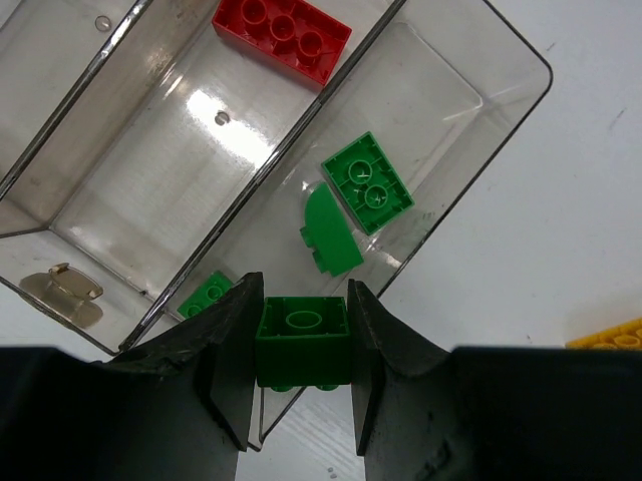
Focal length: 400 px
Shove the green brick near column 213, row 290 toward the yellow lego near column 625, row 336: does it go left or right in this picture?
right
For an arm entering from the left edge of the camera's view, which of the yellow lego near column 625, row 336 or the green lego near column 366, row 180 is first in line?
the green lego
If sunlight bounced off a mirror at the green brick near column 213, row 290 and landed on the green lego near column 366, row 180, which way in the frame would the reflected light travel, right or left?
right
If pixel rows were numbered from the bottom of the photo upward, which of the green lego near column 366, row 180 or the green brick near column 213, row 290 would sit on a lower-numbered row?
the green brick
